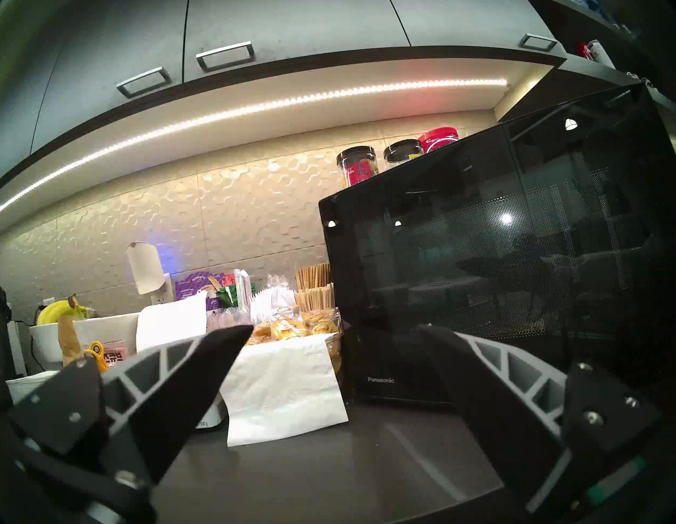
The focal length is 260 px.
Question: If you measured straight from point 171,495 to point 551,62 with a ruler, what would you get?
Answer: Around 1071 mm.

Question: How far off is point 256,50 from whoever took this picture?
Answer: That's 444 mm.

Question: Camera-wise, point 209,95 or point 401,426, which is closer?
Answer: I'd say point 401,426.

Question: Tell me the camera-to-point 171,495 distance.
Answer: 204 mm or so.

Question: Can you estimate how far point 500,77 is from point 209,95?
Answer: roughly 747 mm

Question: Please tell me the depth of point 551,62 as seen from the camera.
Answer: Somewhere near 503 mm.

